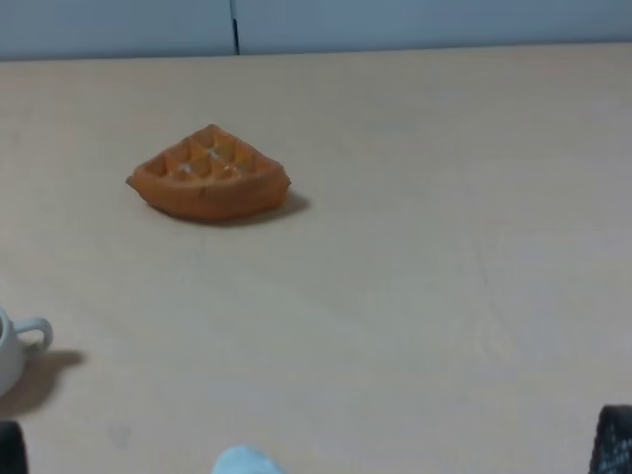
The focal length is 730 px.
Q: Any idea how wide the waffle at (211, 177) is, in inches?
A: About 3 in.
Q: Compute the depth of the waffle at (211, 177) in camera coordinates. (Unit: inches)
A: Looks like 20 in.
